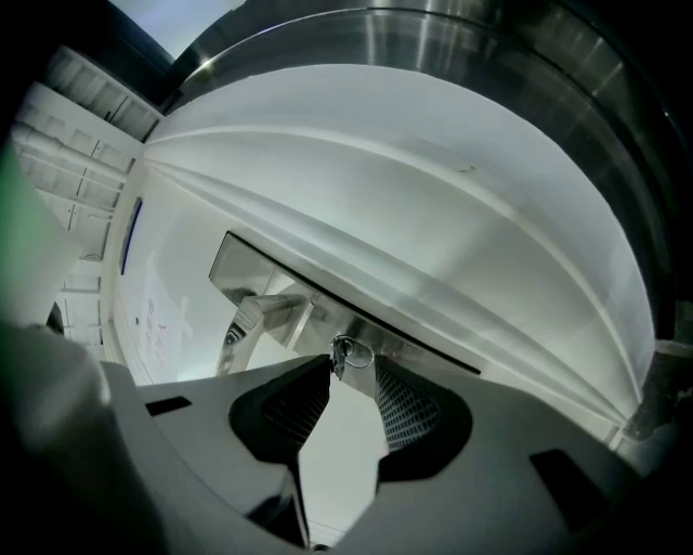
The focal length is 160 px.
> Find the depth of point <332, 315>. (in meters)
about 0.143 m
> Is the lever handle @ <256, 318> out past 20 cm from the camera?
no
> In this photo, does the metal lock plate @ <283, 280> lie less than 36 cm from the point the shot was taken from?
yes
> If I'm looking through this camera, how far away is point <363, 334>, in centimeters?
about 13.9 cm
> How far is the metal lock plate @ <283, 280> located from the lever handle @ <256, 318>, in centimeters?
about 5.5 cm
